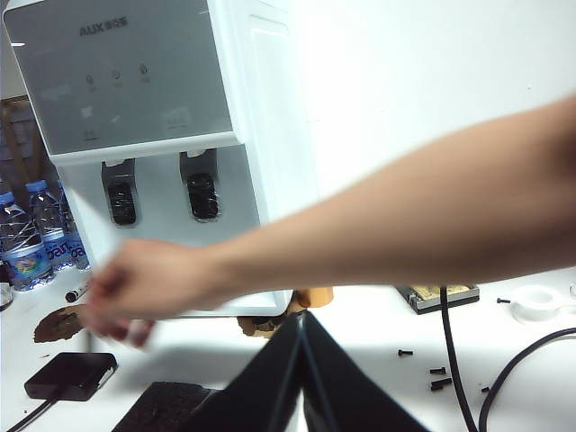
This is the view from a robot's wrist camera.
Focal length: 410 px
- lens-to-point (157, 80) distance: 38.9 cm
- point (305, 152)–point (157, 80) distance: 25.6 cm
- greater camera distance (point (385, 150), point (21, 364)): point (385, 150)
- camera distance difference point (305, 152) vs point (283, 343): 51.6 cm
